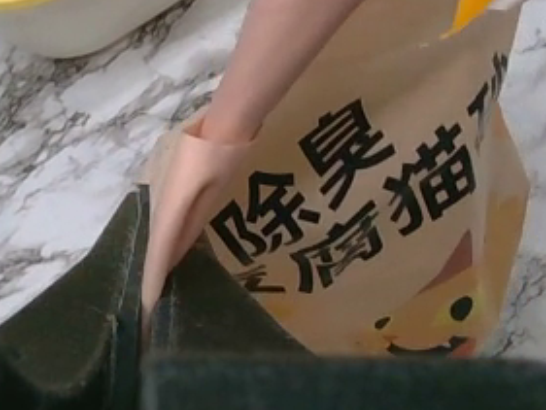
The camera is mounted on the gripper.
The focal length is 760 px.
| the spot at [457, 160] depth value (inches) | 7 |
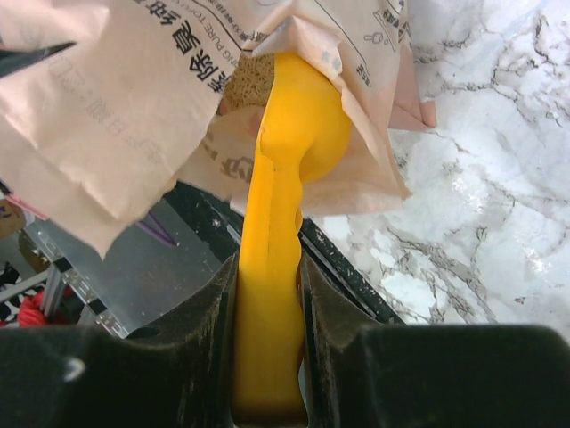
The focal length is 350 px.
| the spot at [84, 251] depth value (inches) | 27 |
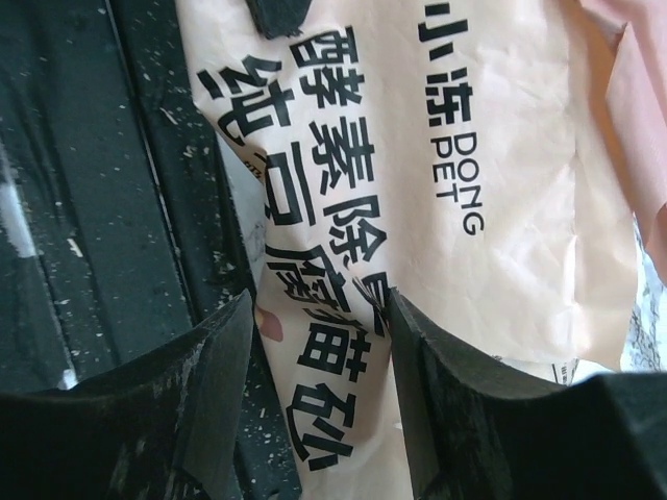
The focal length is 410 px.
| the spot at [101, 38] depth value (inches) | 8 |
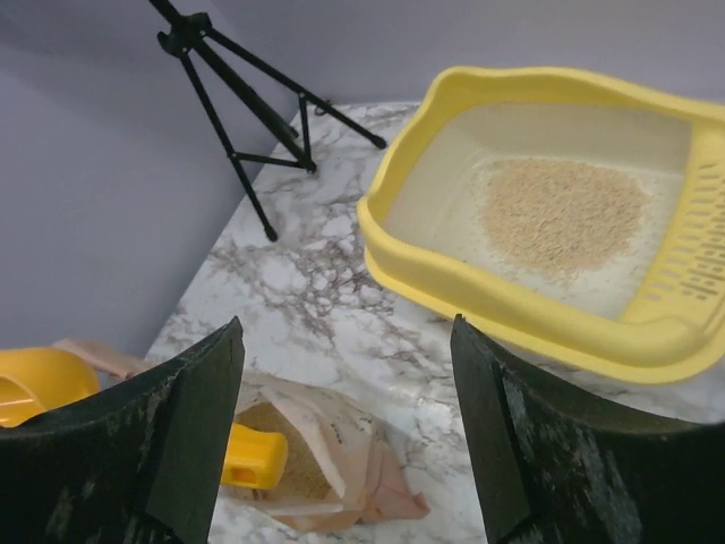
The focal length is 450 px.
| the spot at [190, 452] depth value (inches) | 4 |
